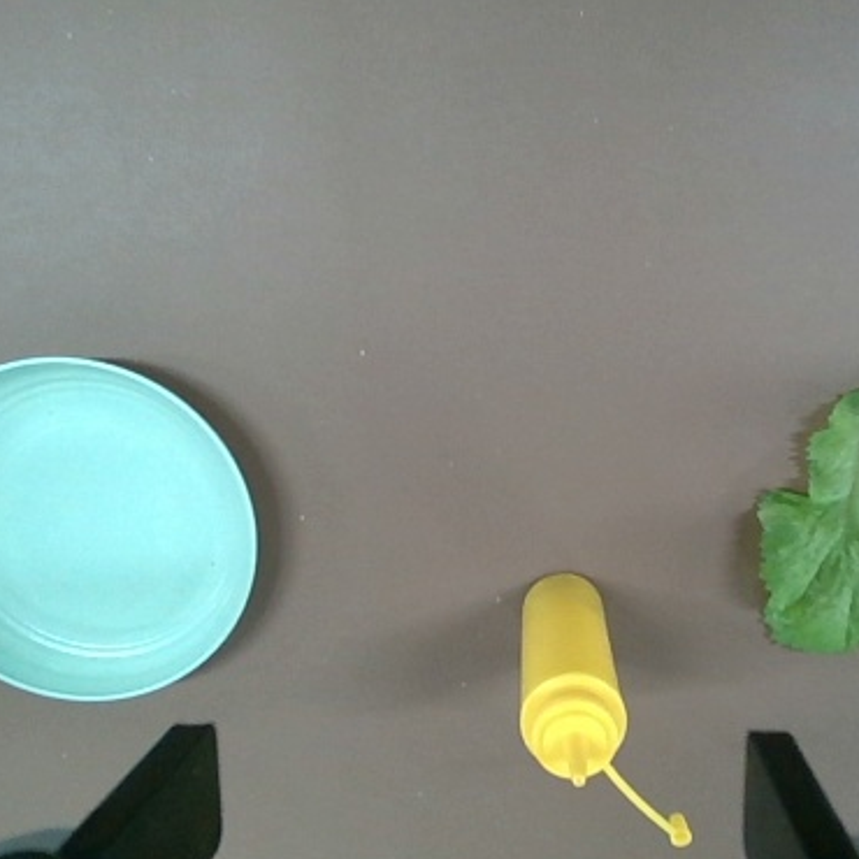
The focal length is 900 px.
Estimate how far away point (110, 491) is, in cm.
50.6
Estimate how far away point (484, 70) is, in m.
0.472
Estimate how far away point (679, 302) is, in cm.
49.9
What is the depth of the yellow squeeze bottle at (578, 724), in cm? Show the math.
Real size ≈ 4.7 cm
Edges: (525, 745), (624, 707)
Size in pixels = √((624 - 525)² + (745 - 707)²) = 106 px
Distance from the camera = focal length × real size / size in pixels = 900 × 4.7 / 106 = 39.9 cm
